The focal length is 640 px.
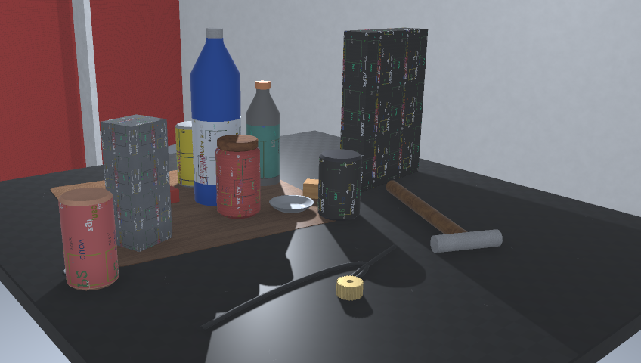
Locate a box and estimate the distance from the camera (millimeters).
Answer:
(138,179), 917 millimeters

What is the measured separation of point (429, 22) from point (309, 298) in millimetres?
3753

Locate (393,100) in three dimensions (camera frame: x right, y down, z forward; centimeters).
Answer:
(14.6, -16.1, 127.3)

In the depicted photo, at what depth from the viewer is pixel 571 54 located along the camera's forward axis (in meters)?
3.901

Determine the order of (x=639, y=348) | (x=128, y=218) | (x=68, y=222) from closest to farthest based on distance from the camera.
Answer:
(x=68, y=222) < (x=128, y=218) < (x=639, y=348)

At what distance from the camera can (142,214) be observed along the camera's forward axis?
0.936m

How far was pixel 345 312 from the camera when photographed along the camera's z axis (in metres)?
0.782

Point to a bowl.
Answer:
[291,203]

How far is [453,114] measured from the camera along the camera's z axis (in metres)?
4.357

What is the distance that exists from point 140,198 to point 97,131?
10.478ft

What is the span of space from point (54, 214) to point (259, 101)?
0.425 meters

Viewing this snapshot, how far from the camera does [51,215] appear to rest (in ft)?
3.563

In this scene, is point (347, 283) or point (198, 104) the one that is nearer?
point (347, 283)

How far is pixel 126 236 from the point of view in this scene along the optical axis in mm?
949

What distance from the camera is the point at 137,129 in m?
0.900

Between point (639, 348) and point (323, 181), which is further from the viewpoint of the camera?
point (639, 348)

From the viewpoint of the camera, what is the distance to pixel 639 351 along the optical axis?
2448 mm

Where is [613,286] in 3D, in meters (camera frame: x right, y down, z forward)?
(0.401, 0.143, 0.871)

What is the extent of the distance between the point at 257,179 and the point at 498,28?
3.385 m
